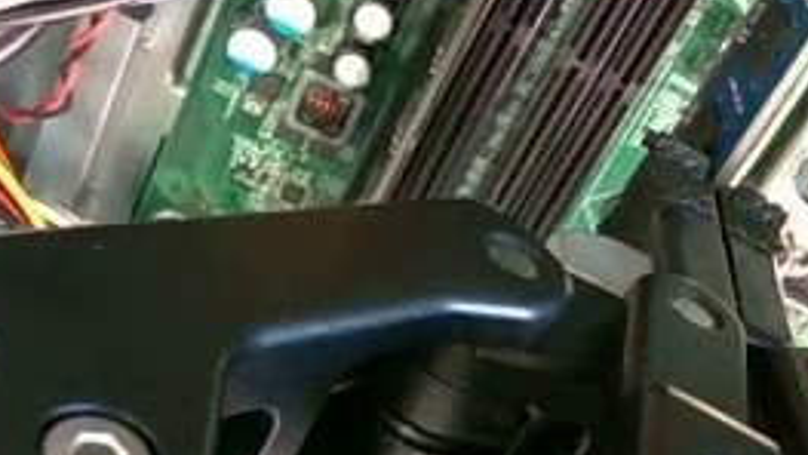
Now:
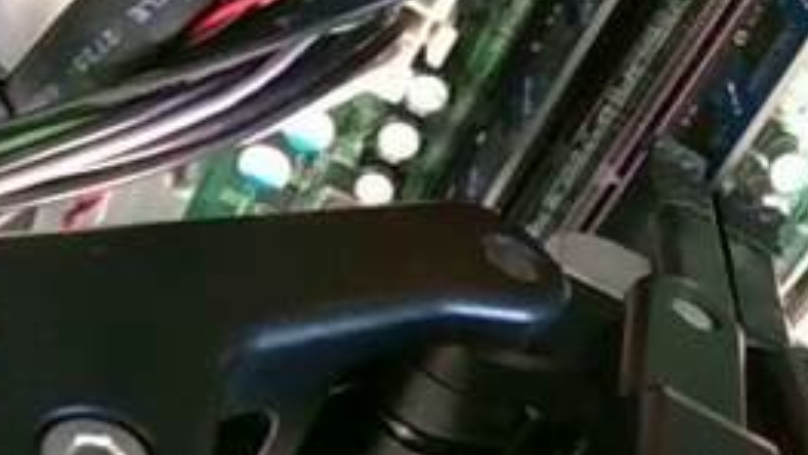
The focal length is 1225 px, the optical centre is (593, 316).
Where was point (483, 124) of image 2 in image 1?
[448, 5]
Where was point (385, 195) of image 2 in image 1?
[361, 76]
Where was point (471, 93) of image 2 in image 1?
out of view
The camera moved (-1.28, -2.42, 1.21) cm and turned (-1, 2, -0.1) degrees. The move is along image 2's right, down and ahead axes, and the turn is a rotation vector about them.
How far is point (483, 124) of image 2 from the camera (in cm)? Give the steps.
In image 1: (448, 5)
Lens distortion: small
Without the rotation = (448, 5) rotated by (1, -2, 0.1) degrees = (404, -20)
Disparity in y = -20 - 124 = -144 px
Pixels from centre = -20 - 316 = -336 px
Depth = (focal length · move down - pixels from centre · move ahead) / disparity = (1225 · (-2.42) - (-336) · 1.21) / (-144) = (-2964.5 - (-406.56)) / (-144) = -2557.94 / (-144) = 17.8 cm
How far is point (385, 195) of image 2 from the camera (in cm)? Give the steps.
In image 1: (361, 76)
Lens distortion: small
Without the rotation = (361, 76) rotated by (1, -2, 0.1) degrees = (316, 51)
Disparity in y = 51 - 195 = -144 px
Pixels from centre = 51 - 316 = -265 px
Depth = (focal length · move down - pixels from centre · move ahead) / disparity = (1225 · (-2.42) - (-265) · 1.21) / (-144) = (-2964.5 - (-320.65)) / (-144) = -2643.85 / (-144) = 18.4 cm
